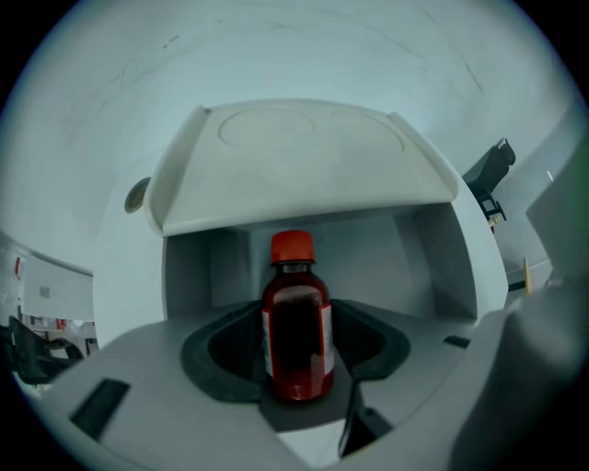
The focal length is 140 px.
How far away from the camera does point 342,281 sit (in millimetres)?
117

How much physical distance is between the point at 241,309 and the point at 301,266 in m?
0.045

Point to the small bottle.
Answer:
[297,330]

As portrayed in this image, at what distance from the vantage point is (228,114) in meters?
0.098

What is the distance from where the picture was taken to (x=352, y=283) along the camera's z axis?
0.382 ft

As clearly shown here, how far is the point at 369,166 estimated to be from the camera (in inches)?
3.46

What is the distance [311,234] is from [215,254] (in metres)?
0.089

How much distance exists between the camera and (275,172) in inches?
3.03

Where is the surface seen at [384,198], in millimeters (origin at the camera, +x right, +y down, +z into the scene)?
(57, -24, 80)

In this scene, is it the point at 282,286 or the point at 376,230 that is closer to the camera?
the point at 282,286

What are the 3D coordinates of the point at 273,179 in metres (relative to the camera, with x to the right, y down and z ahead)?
(-0.013, -0.031, 0.075)

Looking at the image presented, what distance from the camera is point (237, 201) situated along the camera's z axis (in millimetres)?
68

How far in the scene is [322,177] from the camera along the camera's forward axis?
0.079 metres

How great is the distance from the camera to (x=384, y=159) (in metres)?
0.094

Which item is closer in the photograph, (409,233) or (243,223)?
(243,223)

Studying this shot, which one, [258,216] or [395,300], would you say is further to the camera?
[395,300]

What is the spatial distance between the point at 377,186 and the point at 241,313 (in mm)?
114

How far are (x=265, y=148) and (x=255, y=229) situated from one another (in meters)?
0.068
